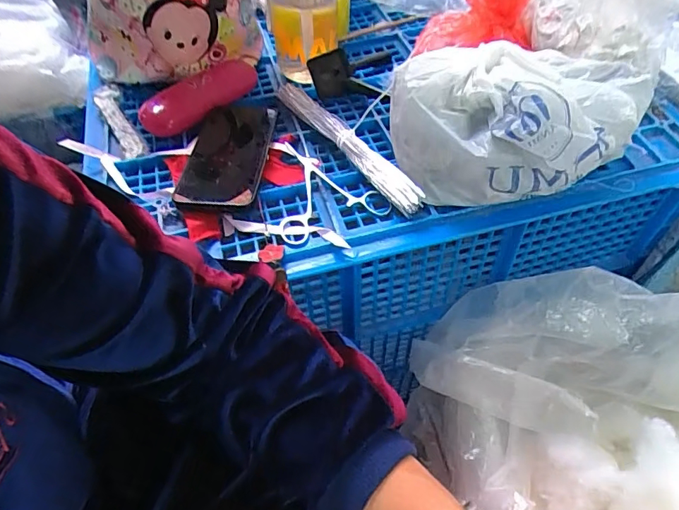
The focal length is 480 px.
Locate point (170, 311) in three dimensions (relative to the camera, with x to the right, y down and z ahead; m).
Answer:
(-0.109, 0.036, 0.307)

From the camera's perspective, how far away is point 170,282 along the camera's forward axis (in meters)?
0.302

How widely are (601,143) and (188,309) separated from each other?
36.1 cm

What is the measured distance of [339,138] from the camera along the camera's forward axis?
51.2cm

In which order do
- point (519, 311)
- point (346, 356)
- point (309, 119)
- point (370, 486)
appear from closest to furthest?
1. point (370, 486)
2. point (346, 356)
3. point (519, 311)
4. point (309, 119)

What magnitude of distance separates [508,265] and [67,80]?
2.447 ft

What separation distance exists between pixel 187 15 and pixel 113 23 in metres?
0.093

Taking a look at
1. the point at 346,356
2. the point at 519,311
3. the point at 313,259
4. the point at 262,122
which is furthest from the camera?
the point at 262,122

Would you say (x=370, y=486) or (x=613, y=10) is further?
(x=613, y=10)

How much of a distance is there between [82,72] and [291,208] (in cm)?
57.1

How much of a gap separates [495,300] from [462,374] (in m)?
0.083

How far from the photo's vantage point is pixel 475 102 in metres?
0.421

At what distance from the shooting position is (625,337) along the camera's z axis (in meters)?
0.442

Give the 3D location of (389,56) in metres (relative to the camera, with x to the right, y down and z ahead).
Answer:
(0.068, -0.270, 0.653)

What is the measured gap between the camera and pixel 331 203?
18.77 inches

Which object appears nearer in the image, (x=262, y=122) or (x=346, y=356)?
(x=346, y=356)

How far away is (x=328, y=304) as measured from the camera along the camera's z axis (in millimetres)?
496

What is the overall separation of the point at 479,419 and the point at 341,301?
0.188m

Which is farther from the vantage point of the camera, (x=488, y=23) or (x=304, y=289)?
(x=488, y=23)

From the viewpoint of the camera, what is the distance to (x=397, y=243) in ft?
1.448

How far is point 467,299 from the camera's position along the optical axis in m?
0.513

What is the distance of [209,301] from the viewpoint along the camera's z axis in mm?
337

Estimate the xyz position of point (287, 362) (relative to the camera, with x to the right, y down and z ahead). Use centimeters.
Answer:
(-3.5, 7.3, 32.5)
